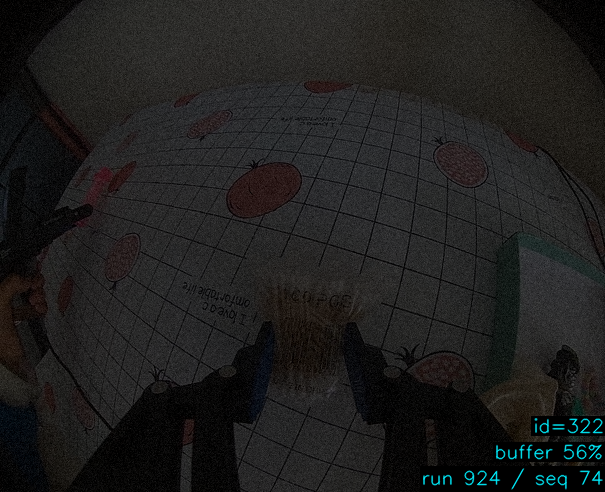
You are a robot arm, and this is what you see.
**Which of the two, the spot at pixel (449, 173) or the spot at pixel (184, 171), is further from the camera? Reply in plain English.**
That's the spot at pixel (184, 171).

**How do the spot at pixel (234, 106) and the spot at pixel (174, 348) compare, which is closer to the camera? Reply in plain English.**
The spot at pixel (174, 348) is closest.

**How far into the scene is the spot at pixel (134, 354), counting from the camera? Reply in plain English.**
0.164 m.

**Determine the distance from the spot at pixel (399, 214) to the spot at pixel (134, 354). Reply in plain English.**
Approximately 0.265 m.

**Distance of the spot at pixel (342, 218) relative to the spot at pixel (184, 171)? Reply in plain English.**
Somewhere around 0.199 m.

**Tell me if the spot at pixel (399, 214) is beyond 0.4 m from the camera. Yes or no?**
No

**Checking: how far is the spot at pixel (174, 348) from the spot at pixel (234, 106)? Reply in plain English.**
0.327 m or so.

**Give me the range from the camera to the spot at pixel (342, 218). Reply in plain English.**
Its depth is about 0.177 m.

